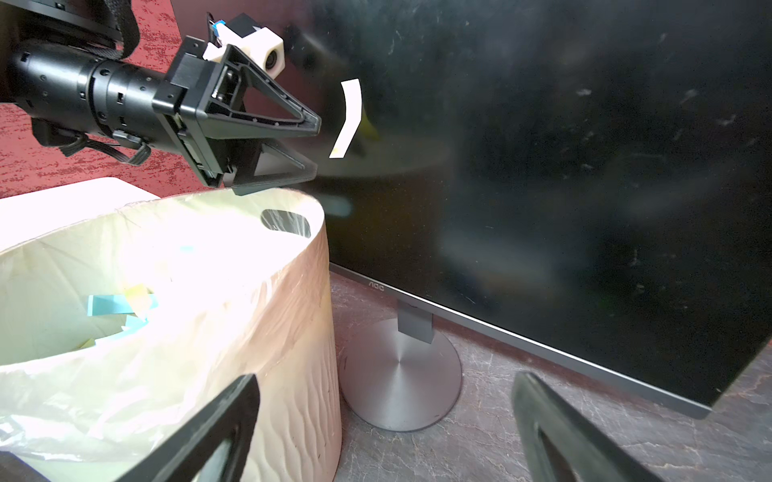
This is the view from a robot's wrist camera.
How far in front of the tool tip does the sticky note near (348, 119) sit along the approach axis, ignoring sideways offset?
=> 9.2 inches from the fingertips.
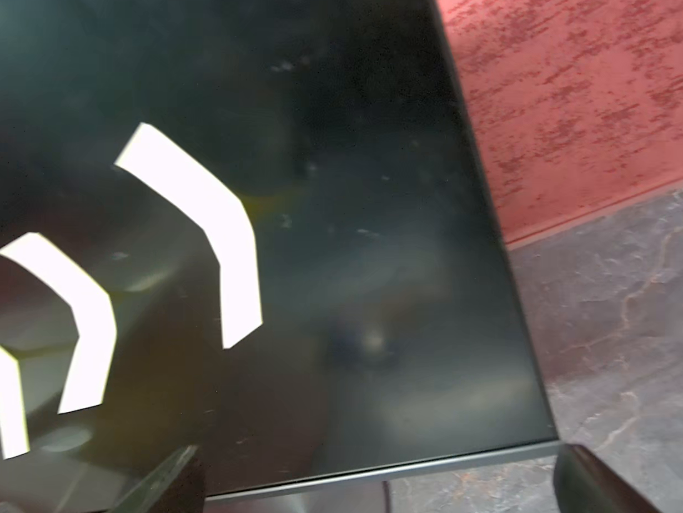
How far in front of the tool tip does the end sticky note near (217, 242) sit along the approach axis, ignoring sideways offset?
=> 2.5 inches from the fingertips.
